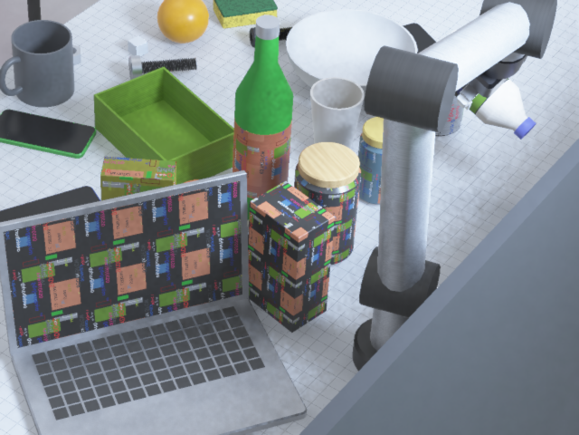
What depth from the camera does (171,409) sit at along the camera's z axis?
1923mm

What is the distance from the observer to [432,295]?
164.2 centimetres

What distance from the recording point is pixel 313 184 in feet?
6.732

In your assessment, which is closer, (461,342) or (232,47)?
(461,342)

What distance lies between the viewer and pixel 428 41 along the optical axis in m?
2.526

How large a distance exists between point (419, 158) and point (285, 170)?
47.9 cm

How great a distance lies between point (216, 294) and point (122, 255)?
151 mm

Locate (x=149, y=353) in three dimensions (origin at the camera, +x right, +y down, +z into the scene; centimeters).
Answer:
(-17.2, 16.7, 198.7)

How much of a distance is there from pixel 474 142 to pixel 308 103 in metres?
0.254

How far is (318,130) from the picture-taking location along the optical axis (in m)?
2.282

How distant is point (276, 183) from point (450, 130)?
1.066 ft

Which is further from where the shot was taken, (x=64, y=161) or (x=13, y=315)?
(x=64, y=161)

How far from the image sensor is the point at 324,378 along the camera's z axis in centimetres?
198.9

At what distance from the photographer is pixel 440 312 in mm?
1626

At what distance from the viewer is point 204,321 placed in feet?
6.675

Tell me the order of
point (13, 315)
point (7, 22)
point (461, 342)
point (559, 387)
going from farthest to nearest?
point (7, 22) > point (559, 387) > point (13, 315) > point (461, 342)

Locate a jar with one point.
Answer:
(332, 189)

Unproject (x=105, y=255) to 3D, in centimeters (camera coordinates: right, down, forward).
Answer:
(-22.2, 4.5, 194.9)

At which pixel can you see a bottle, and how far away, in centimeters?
[263, 116], 208.1 centimeters
